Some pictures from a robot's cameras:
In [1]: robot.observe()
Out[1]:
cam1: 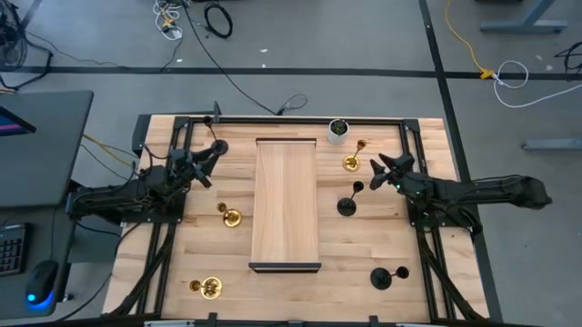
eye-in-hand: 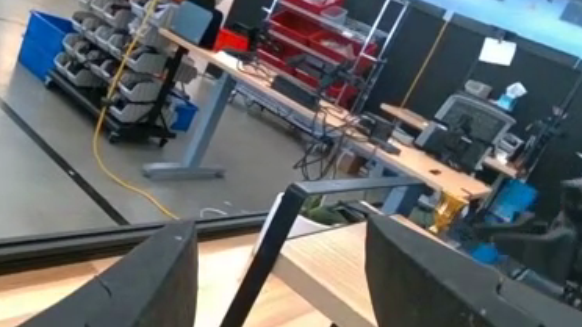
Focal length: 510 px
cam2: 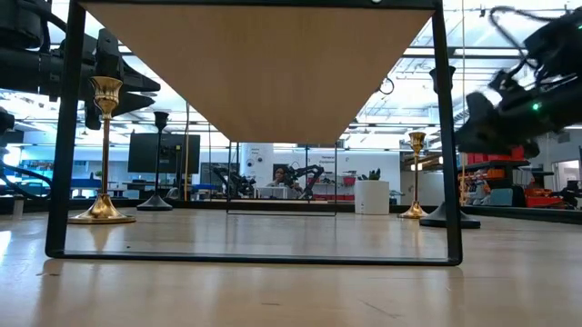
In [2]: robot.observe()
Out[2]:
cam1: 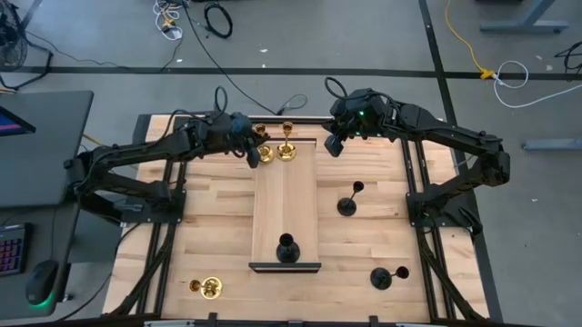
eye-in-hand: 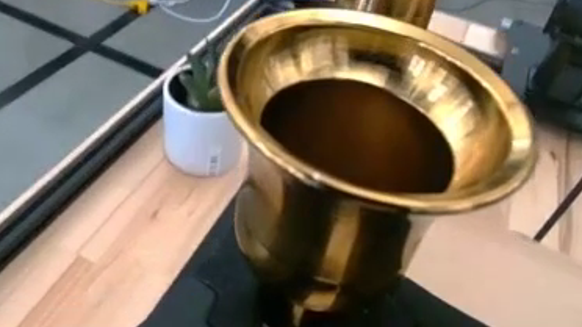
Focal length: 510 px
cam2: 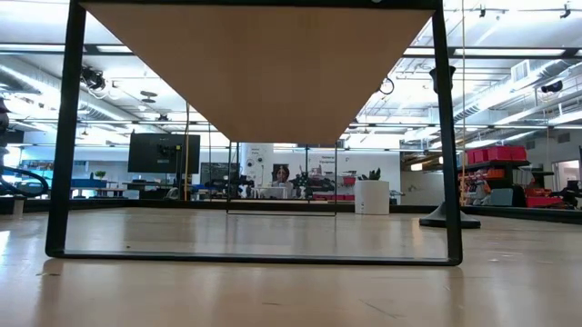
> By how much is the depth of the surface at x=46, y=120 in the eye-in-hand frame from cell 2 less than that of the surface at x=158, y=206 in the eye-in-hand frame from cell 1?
92 cm.
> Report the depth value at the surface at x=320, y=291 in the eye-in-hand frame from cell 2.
Around 7 cm.
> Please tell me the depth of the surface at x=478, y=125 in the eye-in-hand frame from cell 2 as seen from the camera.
Around 8 cm.
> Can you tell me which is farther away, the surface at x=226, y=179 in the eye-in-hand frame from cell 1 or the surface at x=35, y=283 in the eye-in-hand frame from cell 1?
The surface at x=226, y=179 in the eye-in-hand frame from cell 1.
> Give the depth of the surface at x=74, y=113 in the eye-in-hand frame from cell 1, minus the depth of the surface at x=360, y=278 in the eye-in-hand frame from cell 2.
312 cm.
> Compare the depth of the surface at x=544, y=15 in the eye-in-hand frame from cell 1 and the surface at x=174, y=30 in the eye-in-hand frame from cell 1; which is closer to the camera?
The surface at x=174, y=30 in the eye-in-hand frame from cell 1.
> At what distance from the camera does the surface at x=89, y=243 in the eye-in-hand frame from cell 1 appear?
Around 42 cm.
